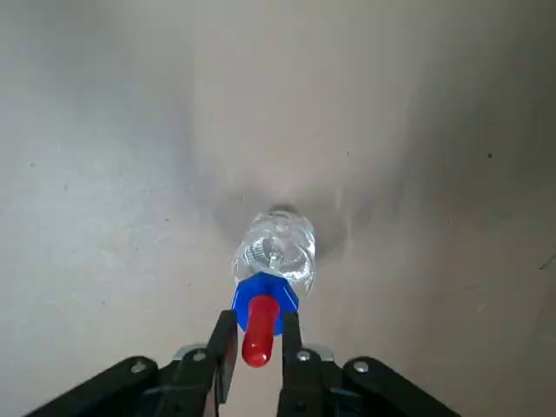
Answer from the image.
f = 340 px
- the red dropper at (257, 340) depth (from camera): 14.6 cm
